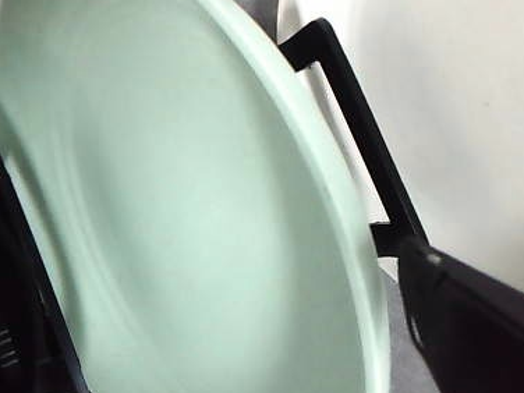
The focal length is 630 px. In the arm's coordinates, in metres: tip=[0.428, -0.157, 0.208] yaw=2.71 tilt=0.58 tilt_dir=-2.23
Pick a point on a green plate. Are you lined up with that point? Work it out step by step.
Green plate: at (174, 162)
Going straight down, the gripper lands at: (144, 277)
Gap right in the picture ~ 0.007 m
Gap up in the picture ~ 0.038 m
Picture right, in the arm's axes = (cos(yaw), sin(yaw)) = (cos(2.71), sin(2.71)) = (-0.908, 0.418)
Picture up, in the arm's axes = (-sin(yaw), cos(yaw)) = (-0.418, -0.908)
Move = gap right * picture right + gap up * picture up = 0.007 * (-0.908, 0.418) + 0.038 * (-0.418, -0.908) = (-0.022, -0.032) m
Target = tip + move = (0.428, -0.157) + (-0.022, -0.032) = (0.406, -0.189) m
Distance to move = sqrt((-0.022)**2 + (-0.032)**2) = 0.039 m
Lined up (within 0.02 m)? 0.039 >= 0.02, so no
